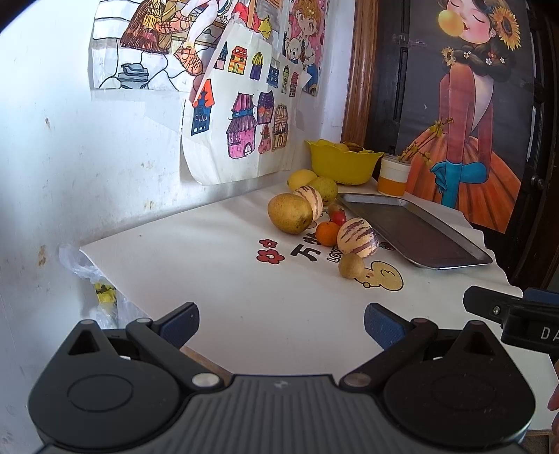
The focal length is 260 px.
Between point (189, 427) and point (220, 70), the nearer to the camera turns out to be point (189, 427).
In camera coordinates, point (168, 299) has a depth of 18.4 centimeters.
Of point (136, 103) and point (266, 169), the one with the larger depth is point (266, 169).
